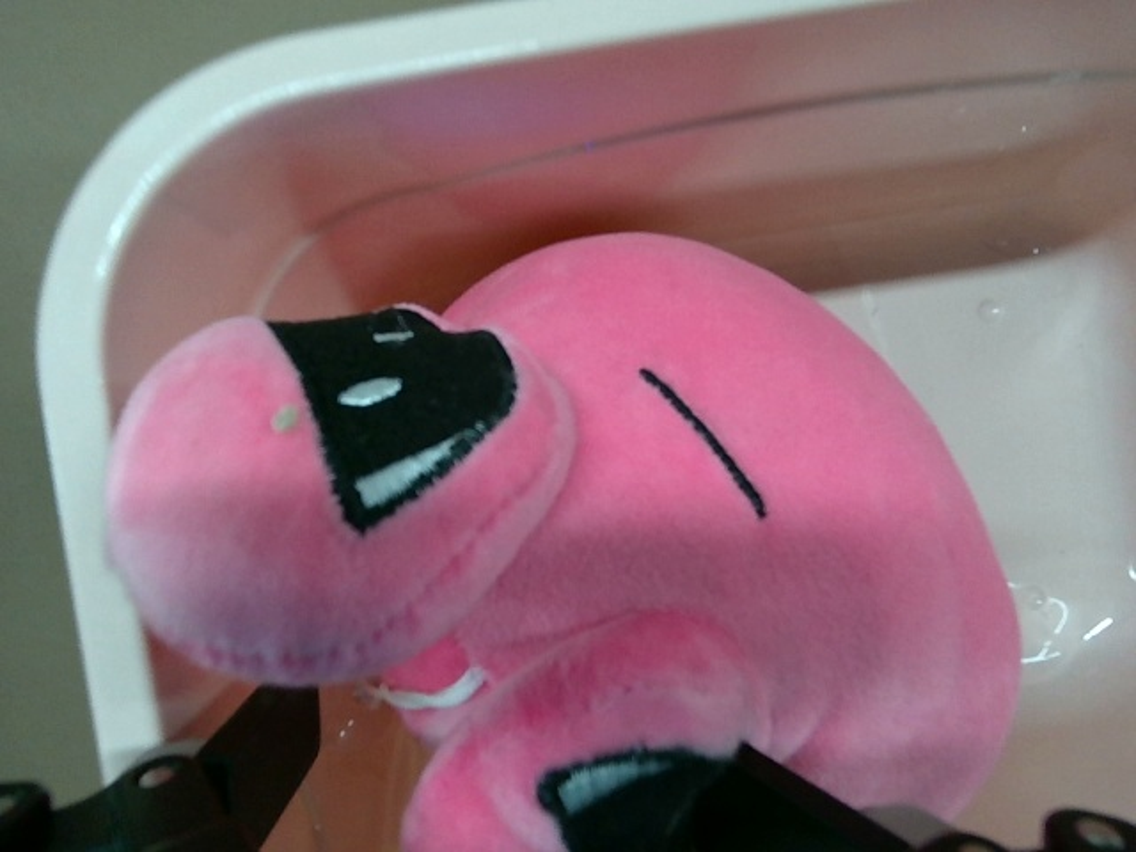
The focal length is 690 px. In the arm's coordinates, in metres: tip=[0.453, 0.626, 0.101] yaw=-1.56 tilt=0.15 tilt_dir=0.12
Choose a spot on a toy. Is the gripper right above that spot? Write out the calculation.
Toy: at (645, 524)
Going straight down, the gripper lands at: (526, 678)
Error right in the picture ≈ 0.025 m
Error up in the picture ≈ 0.039 m
Picture right, in the arm's axes = (cos(yaw), sin(yaw)) = (cos(-1.56), sin(-1.56)) = (0.011, -1.000)
Picture up, in the arm's axes = (-sin(yaw), cos(yaw)) = (1.000, 0.011)
Move = error right * picture right + error up * picture up = 0.025 * (0.011, -1.000) + 0.039 * (1.000, 0.011) = (0.039, -0.025) m
Goal = tip + move = (0.453, 0.626) + (0.039, -0.025) = (0.492, 0.601) m
Distance to move = sqrt(0.039^2 + (-0.025)^2) = 0.046 m
Lined up (within 0.02 m)? 0.046 >= 0.02, so no
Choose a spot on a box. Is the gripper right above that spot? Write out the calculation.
Box: at (925, 160)
Going straight down, the gripper lands at: (526, 678)
Error right in the picture ≈ 0.121 m
Error up in the picture ≈ 0.143 m
Picture right, in the arm's axes = (cos(yaw), sin(yaw)) = (cos(-1.56), sin(-1.56)) = (0.011, -1.000)
Picture up, in the arm's axes = (-sin(yaw), cos(yaw)) = (1.000, 0.011)
Move = error right * picture right + error up * picture up = 0.121 * (0.011, -1.000) + 0.143 * (1.000, 0.011) = (0.144, -0.119) m
Goal = tip + move = (0.453, 0.626) + (0.144, -0.119) = (0.597, 0.507) m
Distance to move = sqrt(0.144^2 + (-0.119)^2) = 0.187 m
Lined up (within 0.02 m)? 0.187 >= 0.02, so no
